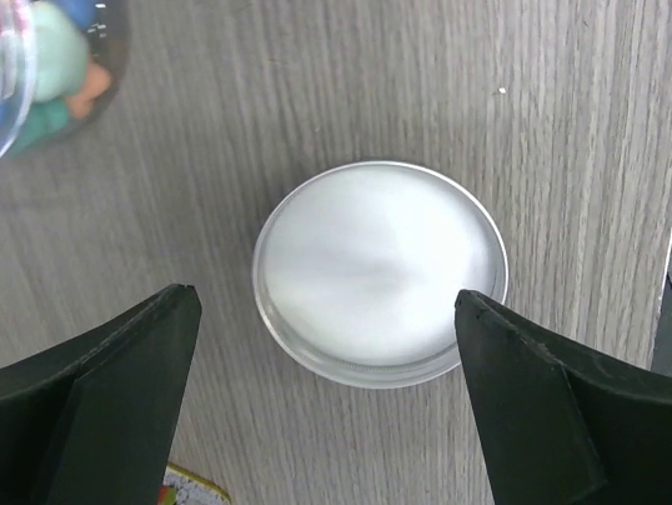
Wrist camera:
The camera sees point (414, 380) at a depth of 18.7 centimeters.
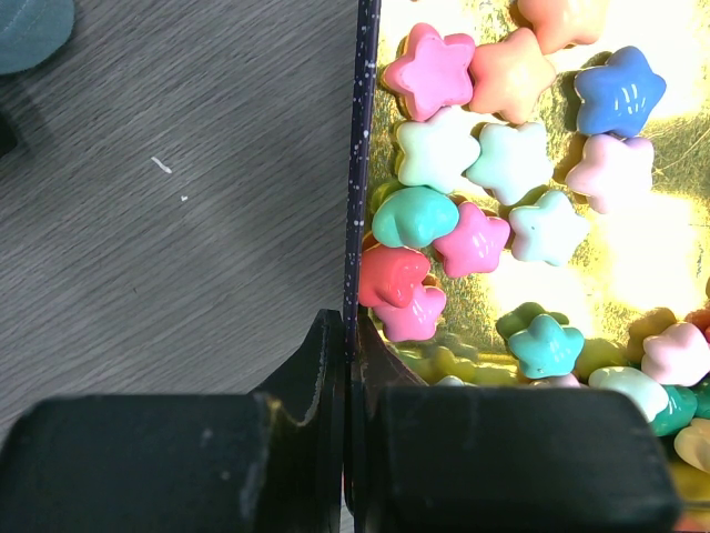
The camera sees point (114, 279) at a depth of 20.4 centimeters.
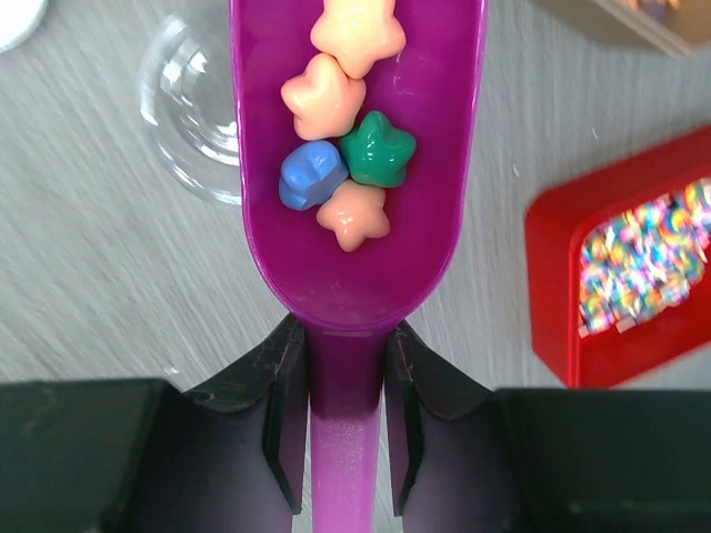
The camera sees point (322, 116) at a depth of 10.8 centimeters.
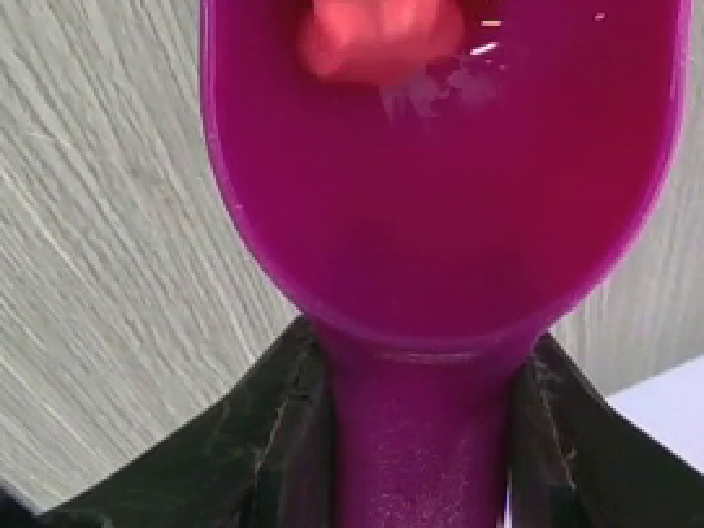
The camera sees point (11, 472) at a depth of 38.9 centimeters.
